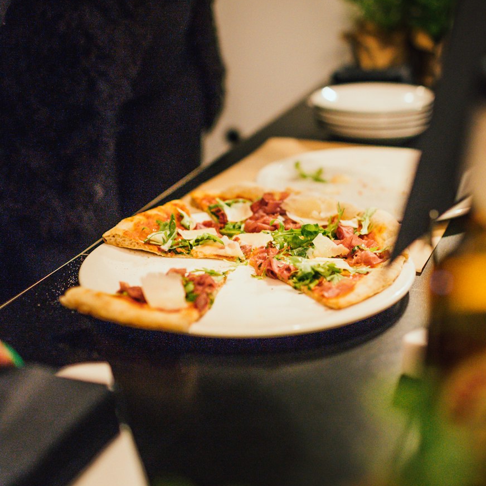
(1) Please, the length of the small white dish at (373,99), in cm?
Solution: 17.7 centimetres
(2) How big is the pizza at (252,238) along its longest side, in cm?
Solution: 31.7 centimetres
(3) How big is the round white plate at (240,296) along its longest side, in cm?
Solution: 26.3 centimetres
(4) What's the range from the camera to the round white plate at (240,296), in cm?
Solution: 89.9 centimetres
